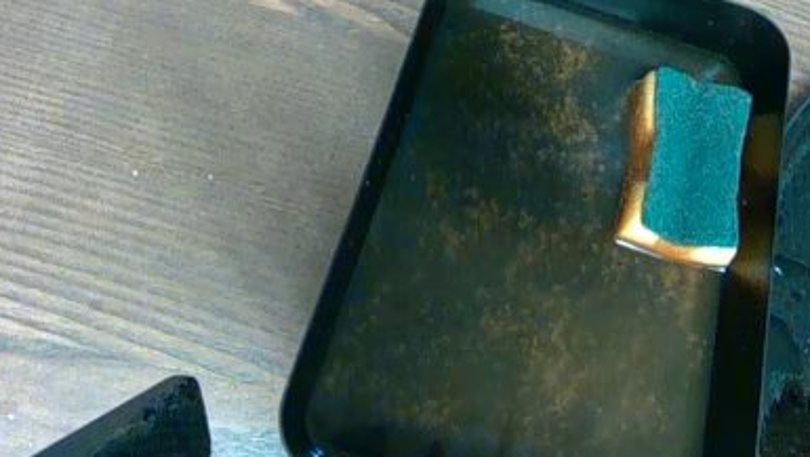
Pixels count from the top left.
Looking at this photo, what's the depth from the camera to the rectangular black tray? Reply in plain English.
I'd estimate 30.0 centimetres.
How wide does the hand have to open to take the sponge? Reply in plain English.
Maybe 5.2 centimetres.
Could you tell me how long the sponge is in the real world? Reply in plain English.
Best guess, 9.1 centimetres.
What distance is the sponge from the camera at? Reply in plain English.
33.8 centimetres from the camera.
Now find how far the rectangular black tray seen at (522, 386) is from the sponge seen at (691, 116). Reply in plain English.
15.3 centimetres or so.
